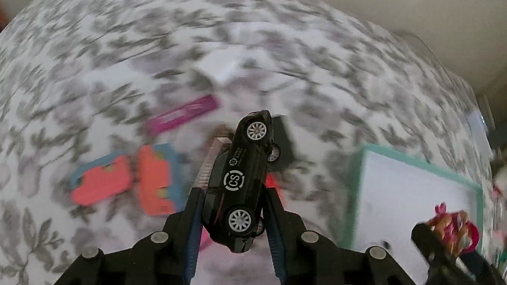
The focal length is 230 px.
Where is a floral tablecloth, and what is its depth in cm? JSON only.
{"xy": [81, 65], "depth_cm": 28.9}
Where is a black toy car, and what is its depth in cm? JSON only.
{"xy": [240, 185], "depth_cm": 10.3}
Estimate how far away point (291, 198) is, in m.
0.226
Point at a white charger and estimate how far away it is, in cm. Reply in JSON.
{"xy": [221, 69], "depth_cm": 26.1}
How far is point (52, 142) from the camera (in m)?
0.232
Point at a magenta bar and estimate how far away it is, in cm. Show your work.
Location: (184, 114)
Edges: (147, 130), (217, 99)
Size in the image = √((217 − 147)² + (130 − 99)²) = 77 px
Real size ≈ 8.7 cm
Distance = focal length × real size / size in the image = 230 × 8.7 / 77 = 26.0 cm
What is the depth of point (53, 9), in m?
0.368
